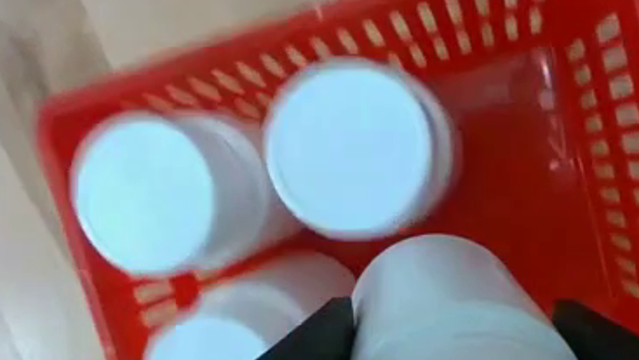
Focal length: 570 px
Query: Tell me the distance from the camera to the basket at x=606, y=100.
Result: 14.0 centimeters
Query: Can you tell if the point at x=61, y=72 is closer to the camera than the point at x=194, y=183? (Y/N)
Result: N
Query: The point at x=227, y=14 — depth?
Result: 20.2 centimeters
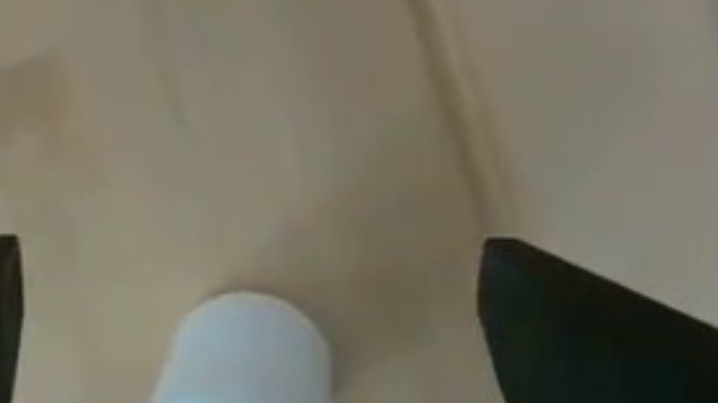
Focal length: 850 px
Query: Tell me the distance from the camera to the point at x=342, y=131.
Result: 19.6 centimeters
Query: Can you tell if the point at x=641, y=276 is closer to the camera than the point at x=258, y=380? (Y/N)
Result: N
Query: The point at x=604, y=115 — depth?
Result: 19.6 centimeters
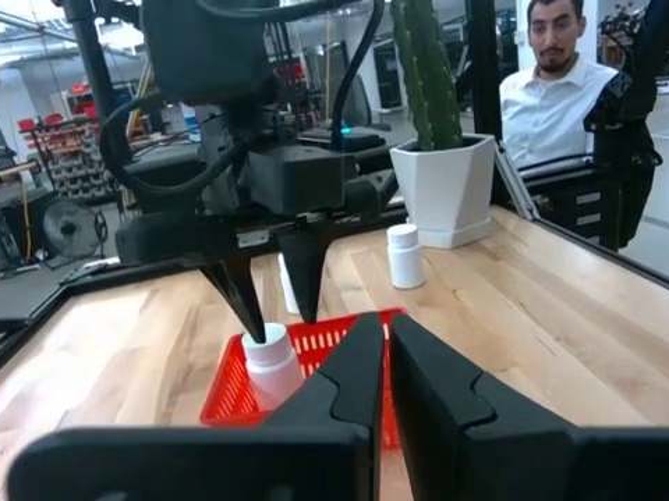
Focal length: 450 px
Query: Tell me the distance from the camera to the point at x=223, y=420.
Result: 31.0 centimeters
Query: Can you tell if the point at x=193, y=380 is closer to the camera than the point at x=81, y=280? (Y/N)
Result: Y
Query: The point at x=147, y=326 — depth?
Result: 56.4 centimeters
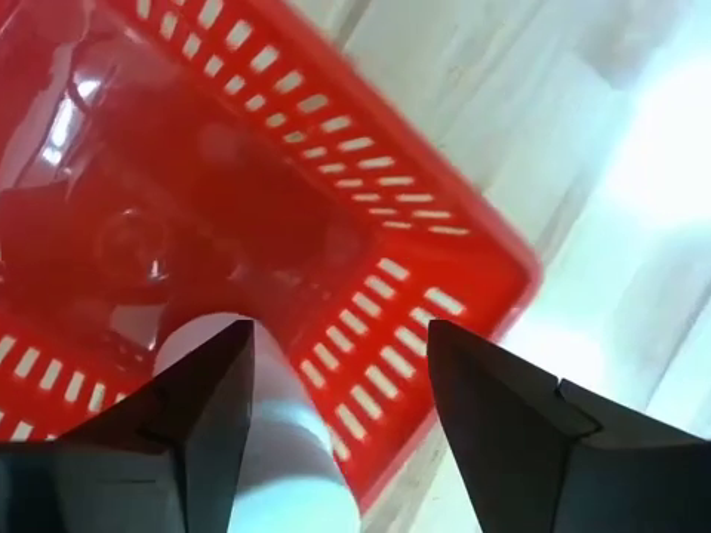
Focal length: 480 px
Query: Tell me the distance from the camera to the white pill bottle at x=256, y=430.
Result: 8.8 centimeters
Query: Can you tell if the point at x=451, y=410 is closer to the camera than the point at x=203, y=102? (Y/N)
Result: Y
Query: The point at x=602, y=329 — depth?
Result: 22.2 centimeters
